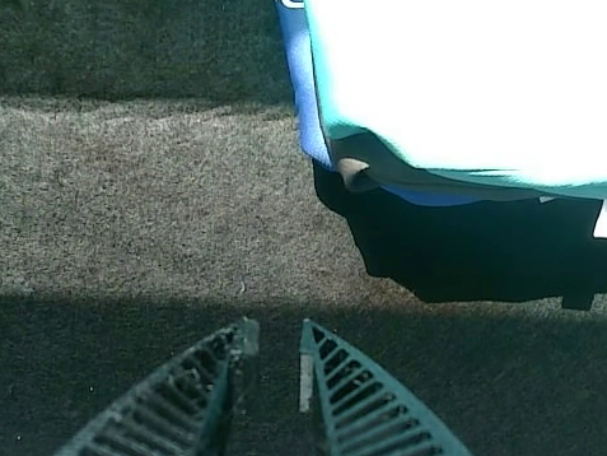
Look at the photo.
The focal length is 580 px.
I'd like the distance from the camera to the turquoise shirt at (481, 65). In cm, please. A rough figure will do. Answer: Approx. 19 centimeters
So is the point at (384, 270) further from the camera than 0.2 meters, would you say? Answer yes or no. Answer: Yes
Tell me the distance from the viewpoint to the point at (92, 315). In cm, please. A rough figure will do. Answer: Approx. 25 centimeters
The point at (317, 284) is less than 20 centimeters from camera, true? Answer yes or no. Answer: No
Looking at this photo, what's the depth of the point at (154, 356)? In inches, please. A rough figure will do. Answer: Approx. 10 inches
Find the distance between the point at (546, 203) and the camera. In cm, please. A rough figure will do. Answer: Approx. 28 centimeters
